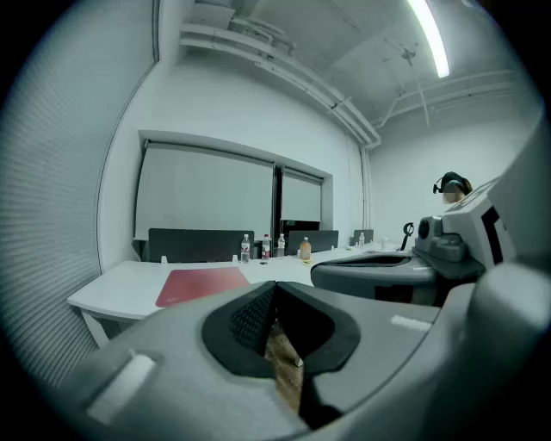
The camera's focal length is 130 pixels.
Prompt: The surface at (x=320, y=300) vs the surface at (x=312, y=147): is the first one nearer the camera? True or false?
Response: true

Prompt: Estimate how far the surface at (x=337, y=112) lies from the surface at (x=377, y=239) in the physical scene.
Response: 2.48 meters

Prompt: Please compute the straight-line distance between the surface at (x=320, y=300) and the surface at (x=283, y=255).
Response: 1.12 meters

Prompt: what depth is the surface at (x=283, y=255) at
Response: 1.14 meters

Prompt: What's the camera's distance to the surface at (x=376, y=211)?
Response: 2.29 meters

Prompt: Need depth of the surface at (x=337, y=112) from the camera.
Response: 1.58 meters

Prompt: Please determine how far apart the surface at (x=376, y=211) and the surface at (x=312, y=147) are.
Response: 1.96 meters

